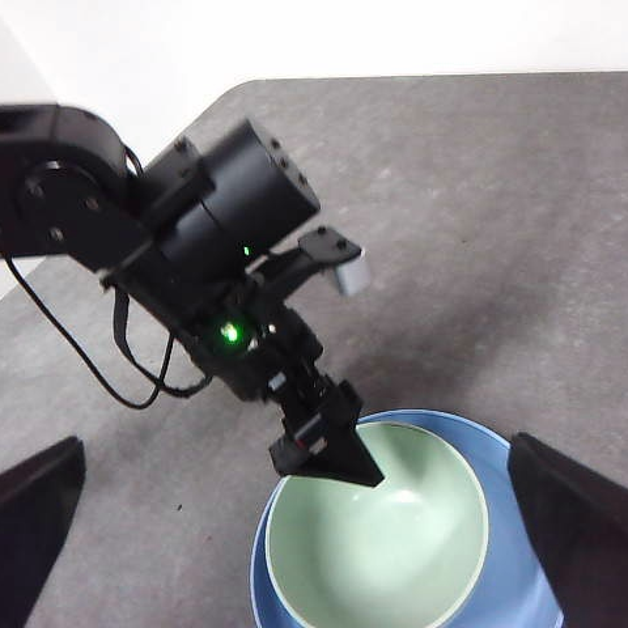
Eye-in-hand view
In the hand cam, gripper up or down to aim squarely at the green bowl at (389,555)?
Options: down | up
Answer: down
For alignment with the blue plate at (512,595), how much vertical motion in the tool frame does the gripper need?
Options: up 212 mm | down 212 mm
Answer: down 212 mm
How far should the hand move laterally to line up with the blue plate at (512,595)?
Options: left 127 mm | right 127 mm
Answer: right 127 mm
what's the forward distance to the green bowl at (389,555) from the fingertips along the approach axis
Options: 200 mm | 420 mm
Answer: 200 mm
How far does the hand have to reach forward to get level with the blue plate at (512,595)?
Options: 30 mm | 163 mm | 53 mm | 93 mm
Answer: 163 mm
